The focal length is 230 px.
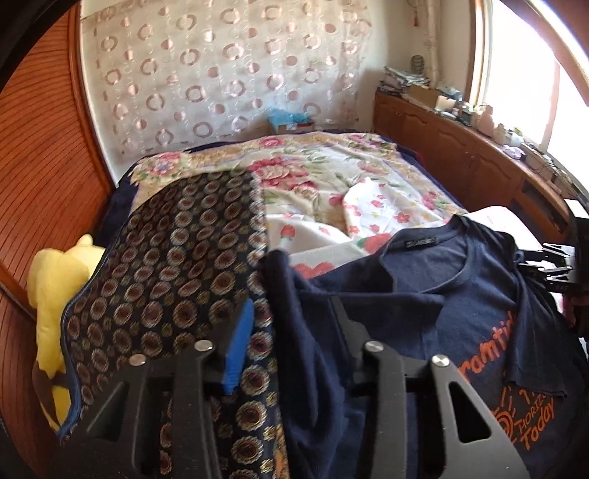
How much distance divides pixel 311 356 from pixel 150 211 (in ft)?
0.637

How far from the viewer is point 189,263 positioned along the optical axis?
14.8 centimetres

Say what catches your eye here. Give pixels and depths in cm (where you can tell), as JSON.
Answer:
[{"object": "floral bedspread", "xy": [323, 177], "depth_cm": 85.0}, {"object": "yellow plush toy", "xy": [55, 279]}, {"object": "dark patterned cushion", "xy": [165, 265], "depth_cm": 14.7}]

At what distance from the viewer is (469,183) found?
41.98 inches

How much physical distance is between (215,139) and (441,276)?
1.818 m

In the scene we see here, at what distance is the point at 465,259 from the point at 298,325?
242 millimetres

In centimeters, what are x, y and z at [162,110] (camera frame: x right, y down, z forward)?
(-94.8, -103.2, 128.6)

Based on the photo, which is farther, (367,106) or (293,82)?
(367,106)

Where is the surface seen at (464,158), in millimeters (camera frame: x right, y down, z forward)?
(1124, -573, 1048)

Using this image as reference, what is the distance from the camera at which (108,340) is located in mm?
105

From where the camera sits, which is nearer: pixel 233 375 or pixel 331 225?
pixel 233 375

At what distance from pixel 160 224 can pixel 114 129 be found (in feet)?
6.134

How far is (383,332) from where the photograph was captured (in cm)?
16.8

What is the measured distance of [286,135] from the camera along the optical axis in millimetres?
1144

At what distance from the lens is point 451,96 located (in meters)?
1.125

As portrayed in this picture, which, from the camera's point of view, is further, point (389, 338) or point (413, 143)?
point (413, 143)

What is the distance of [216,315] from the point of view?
0.119m

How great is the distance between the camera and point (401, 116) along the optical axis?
57.84 inches
